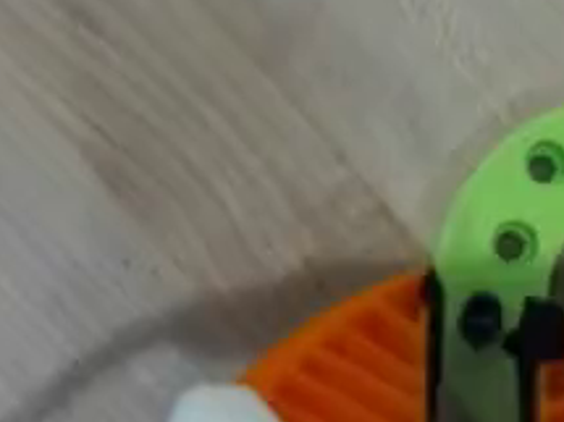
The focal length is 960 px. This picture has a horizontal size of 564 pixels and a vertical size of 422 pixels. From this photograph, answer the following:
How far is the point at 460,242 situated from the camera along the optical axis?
7.67 inches

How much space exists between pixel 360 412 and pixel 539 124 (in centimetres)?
7.4

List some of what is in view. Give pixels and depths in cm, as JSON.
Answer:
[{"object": "table", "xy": [11, 51], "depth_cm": 23.6}, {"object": "small dark screw", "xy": [533, 328], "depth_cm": 17.5}]

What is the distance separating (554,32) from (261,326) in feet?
0.322

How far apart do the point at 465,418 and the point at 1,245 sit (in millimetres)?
113

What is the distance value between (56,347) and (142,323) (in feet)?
0.065

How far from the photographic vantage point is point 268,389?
0.165 m

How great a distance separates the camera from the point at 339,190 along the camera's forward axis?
0.743 feet

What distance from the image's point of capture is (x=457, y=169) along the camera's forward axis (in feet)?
0.735

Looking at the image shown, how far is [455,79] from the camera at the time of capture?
0.226 m

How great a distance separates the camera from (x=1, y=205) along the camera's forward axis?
234 millimetres

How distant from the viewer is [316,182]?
227 mm

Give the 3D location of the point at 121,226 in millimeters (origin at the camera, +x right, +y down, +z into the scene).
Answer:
(-35, 4, 230)

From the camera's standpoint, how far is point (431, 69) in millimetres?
227

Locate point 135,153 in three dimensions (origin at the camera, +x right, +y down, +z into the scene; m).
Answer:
(-0.032, -0.013, 0.232)
